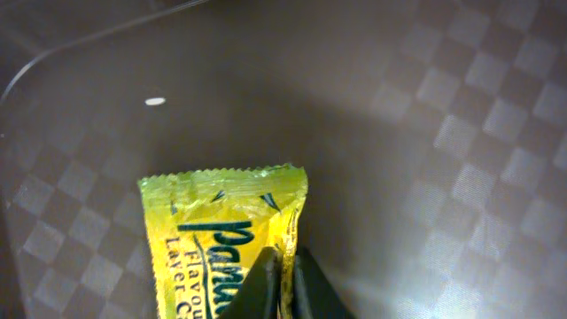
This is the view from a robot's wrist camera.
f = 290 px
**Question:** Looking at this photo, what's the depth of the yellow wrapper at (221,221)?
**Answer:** Approx. 9.3 centimetres

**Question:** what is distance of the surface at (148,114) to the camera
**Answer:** Approx. 10.6 centimetres

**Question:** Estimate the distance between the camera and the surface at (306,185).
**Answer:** Approx. 9.3 centimetres

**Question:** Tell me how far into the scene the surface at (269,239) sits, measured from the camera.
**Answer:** Approx. 9.1 centimetres

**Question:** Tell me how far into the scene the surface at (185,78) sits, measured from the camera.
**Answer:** Approx. 10.7 centimetres

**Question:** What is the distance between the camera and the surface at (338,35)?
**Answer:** Approx. 10.5 centimetres

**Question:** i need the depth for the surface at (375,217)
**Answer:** Approx. 9.9 centimetres

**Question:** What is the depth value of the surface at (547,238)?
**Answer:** Approx. 9.5 centimetres

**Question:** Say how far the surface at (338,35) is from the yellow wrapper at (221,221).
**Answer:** Approx. 7.8 centimetres

